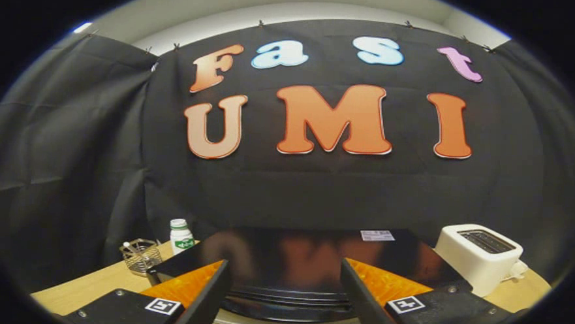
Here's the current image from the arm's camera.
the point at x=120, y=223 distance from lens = 70.5 cm
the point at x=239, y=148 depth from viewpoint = 68.3 cm
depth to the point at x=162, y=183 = 79.5 cm
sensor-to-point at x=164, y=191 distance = 79.2 cm
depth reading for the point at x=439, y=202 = 51.1 cm
